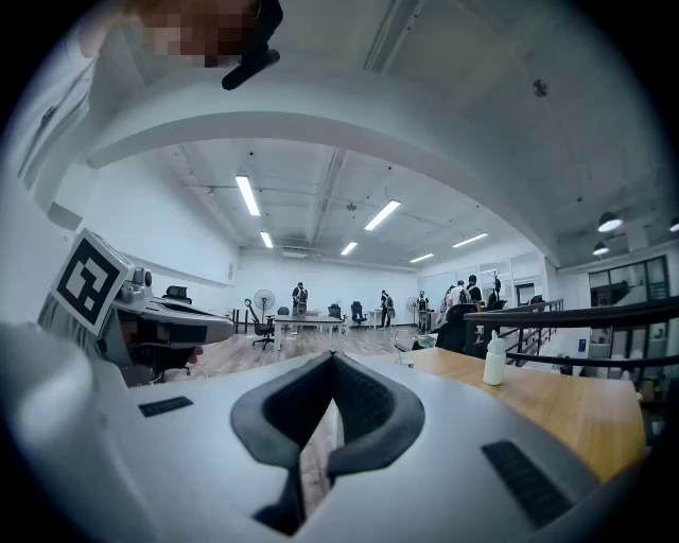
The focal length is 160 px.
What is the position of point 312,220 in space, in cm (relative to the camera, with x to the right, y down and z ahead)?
(-67.3, -148.3, 432.6)

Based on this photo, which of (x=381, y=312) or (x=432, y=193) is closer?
(x=432, y=193)

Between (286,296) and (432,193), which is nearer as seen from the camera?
(432,193)

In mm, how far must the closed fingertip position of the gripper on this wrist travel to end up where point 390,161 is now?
1398

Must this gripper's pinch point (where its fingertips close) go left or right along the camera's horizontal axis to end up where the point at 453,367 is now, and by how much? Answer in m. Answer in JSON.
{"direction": "right", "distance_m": 0.607}

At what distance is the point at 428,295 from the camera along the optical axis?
5778mm

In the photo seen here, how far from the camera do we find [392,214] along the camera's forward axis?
431.7 cm

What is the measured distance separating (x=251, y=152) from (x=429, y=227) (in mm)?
5331

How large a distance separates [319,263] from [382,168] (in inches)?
164.83

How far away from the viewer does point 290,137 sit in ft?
2.870

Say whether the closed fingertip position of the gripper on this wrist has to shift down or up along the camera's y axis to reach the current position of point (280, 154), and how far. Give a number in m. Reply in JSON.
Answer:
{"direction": "up", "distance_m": 2.018}

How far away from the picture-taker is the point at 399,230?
5253 millimetres

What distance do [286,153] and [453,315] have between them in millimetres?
3094

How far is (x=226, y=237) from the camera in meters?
4.553

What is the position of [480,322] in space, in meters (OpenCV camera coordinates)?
(0.942, 0.329, 0.815)

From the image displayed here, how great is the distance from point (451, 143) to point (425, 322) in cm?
578.1

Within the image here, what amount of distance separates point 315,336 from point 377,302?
2.973 metres

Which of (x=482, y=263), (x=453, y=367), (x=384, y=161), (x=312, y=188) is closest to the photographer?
(x=453, y=367)

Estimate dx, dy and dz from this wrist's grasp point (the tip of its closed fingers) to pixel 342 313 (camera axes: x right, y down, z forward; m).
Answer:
(0.227, 1.525, 5.994)

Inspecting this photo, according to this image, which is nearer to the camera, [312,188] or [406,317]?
[312,188]

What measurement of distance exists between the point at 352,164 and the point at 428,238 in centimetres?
438.2

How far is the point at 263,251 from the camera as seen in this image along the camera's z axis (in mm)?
5906

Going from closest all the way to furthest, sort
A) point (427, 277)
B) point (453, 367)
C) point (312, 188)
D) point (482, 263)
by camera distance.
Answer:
point (453, 367) < point (312, 188) < point (482, 263) < point (427, 277)

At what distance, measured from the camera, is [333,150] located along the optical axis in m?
2.193

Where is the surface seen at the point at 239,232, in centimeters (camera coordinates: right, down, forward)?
(-323.1, -133.7, 476.4)

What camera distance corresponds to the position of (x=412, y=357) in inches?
33.46

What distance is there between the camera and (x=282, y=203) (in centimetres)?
364.7
